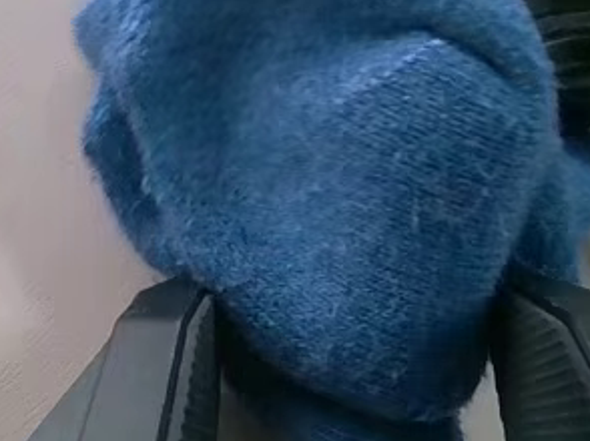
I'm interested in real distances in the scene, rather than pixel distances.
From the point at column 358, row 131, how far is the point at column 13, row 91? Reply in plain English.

distance from the point at column 358, row 131 to the point at column 13, row 91 is roughly 0.049 m

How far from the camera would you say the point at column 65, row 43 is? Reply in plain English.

Looking through the camera, the point at column 65, row 43 is about 0.116 m away.

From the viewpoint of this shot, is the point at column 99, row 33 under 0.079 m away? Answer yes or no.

No.

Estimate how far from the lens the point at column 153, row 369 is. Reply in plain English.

From the lens, the point at column 153, row 369 is about 0.082 m away.

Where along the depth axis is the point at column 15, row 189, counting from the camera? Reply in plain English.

Relative to the camera, the point at column 15, row 189 sits at a depth of 0.100 m.

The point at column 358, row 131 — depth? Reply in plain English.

The point at column 358, row 131 appears at a camera distance of 0.091 m.

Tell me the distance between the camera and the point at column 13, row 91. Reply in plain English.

Relative to the camera, the point at column 13, row 91 sits at a depth of 0.107 m.

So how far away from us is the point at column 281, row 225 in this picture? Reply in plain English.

From the lens, the point at column 281, row 225 is about 0.094 m away.

